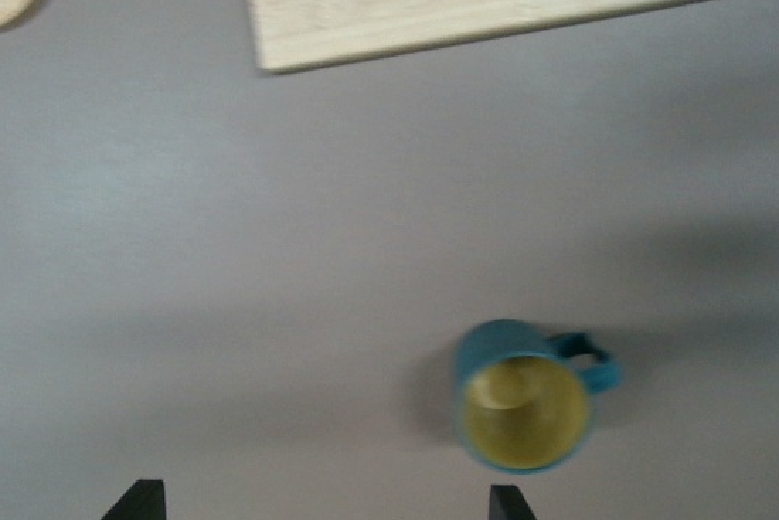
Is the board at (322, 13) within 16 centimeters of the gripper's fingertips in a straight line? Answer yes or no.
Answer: No.
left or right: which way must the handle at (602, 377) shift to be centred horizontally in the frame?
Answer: Left.
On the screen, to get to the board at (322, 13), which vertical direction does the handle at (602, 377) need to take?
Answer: Up.
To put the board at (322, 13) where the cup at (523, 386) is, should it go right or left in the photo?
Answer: Right.
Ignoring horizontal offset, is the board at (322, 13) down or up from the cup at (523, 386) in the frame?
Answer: Up.
